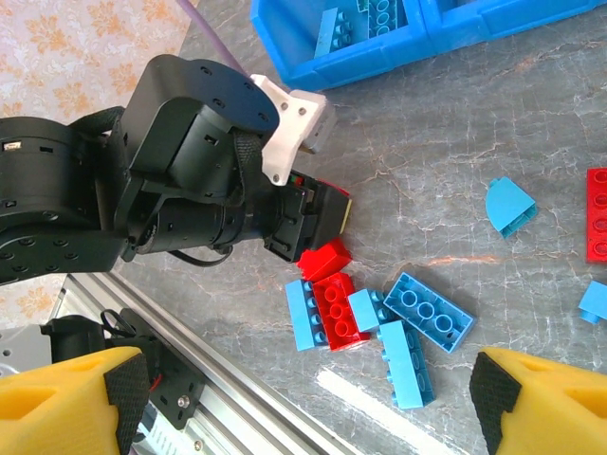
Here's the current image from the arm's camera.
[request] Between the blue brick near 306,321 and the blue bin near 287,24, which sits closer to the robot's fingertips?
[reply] the blue brick
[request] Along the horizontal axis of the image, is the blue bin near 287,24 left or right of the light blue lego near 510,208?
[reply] left
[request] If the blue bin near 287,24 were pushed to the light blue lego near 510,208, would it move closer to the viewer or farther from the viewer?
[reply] closer
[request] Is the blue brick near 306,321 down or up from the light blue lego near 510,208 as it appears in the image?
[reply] down
